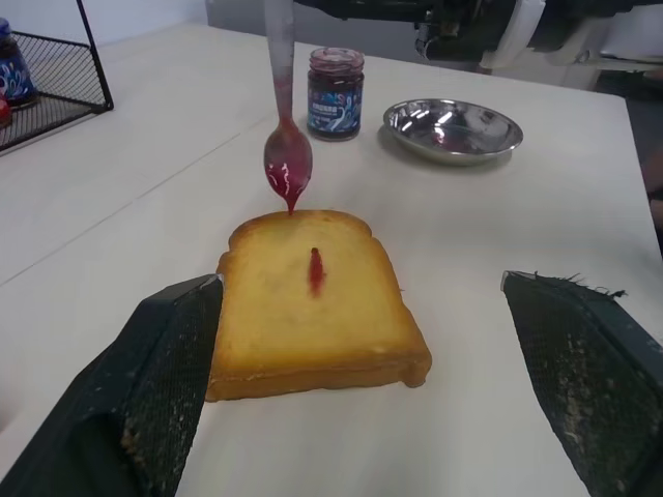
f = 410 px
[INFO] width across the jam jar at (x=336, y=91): 2.1in
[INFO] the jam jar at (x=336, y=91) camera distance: 15.4in
